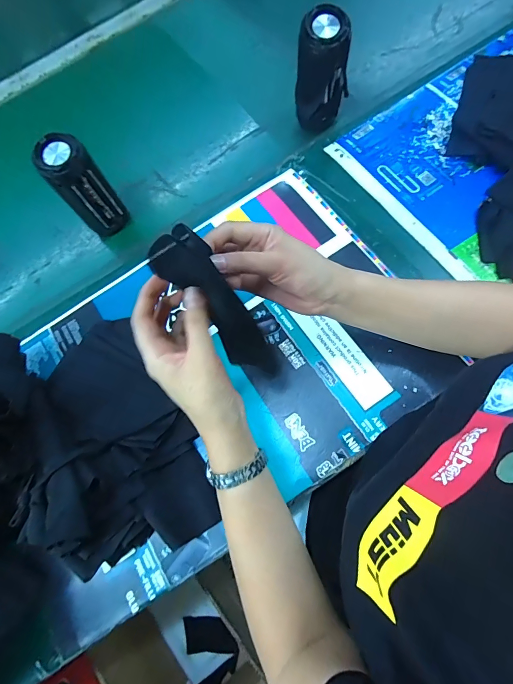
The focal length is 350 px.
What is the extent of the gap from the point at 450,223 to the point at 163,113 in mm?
514

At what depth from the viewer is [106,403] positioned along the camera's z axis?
1.314ft

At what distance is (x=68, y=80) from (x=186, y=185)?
33.7 cm

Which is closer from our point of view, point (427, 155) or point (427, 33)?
point (427, 155)

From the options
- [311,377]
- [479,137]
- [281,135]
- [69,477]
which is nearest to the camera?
[69,477]

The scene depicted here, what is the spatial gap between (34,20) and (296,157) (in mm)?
810

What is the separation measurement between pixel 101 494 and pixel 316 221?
16.92 inches

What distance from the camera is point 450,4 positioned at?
0.59 meters

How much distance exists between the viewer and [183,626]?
956mm

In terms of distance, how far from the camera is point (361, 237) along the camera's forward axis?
48.0 centimetres

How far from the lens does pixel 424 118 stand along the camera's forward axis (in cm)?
52.5

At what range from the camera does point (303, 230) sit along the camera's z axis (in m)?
0.49

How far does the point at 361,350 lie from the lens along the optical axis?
0.43m

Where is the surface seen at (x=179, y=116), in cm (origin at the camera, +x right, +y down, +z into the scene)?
(-13.4, -39.0, 61.1)

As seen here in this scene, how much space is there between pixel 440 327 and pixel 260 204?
1.001ft

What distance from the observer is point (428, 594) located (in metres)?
0.18

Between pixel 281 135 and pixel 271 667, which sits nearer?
pixel 271 667

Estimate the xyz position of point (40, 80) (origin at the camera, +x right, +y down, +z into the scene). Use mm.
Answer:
(-409, -494, 668)

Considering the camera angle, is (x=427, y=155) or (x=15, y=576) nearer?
(x=15, y=576)

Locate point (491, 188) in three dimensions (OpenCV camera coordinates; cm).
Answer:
(31.3, -20.4, 47.1)

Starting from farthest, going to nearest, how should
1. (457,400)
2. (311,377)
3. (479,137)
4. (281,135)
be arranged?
(281,135) > (479,137) > (311,377) > (457,400)

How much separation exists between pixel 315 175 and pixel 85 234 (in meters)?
0.37

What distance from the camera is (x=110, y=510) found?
14.37 inches
